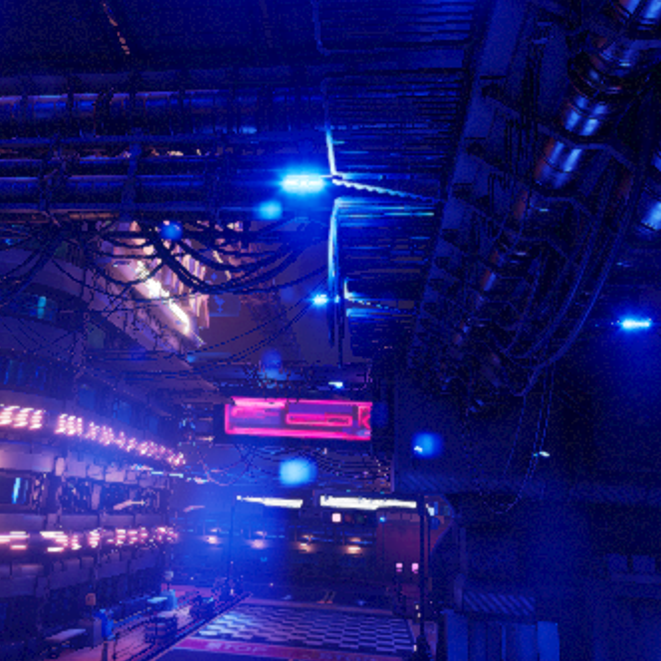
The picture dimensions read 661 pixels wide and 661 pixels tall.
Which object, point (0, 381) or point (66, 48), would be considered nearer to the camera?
point (66, 48)

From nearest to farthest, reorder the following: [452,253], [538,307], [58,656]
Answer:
1. [538,307]
2. [452,253]
3. [58,656]

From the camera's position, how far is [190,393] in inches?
1449

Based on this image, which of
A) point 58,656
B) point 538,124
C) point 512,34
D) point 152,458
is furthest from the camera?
point 152,458

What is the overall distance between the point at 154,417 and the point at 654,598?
28371mm

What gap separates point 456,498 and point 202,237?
15707 millimetres

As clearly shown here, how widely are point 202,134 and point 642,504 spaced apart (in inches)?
899

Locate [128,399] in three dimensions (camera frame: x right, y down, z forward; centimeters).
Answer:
(-1151, 385, 3520)

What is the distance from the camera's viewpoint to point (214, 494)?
7276 cm

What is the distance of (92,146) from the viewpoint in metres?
19.4

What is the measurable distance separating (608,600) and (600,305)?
16638 mm

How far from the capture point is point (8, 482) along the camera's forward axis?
24729 mm

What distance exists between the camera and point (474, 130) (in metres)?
10.3

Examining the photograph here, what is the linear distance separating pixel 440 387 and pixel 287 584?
38915mm

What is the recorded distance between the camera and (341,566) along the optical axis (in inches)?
2633

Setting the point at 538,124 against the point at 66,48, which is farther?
the point at 66,48

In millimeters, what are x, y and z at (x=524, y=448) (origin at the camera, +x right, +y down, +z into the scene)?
(7641, 4714, 26278)

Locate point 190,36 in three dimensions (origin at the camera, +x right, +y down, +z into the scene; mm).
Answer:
(-4088, -8455, 17927)

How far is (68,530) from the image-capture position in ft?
84.4

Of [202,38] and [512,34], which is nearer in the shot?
[512,34]

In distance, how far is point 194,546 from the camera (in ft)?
223

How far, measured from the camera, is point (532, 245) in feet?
40.8

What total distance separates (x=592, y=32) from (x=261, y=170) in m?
12.4
